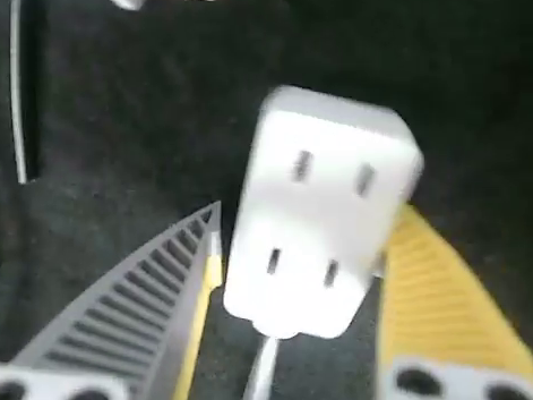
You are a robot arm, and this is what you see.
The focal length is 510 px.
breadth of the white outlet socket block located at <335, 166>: 3 centimeters
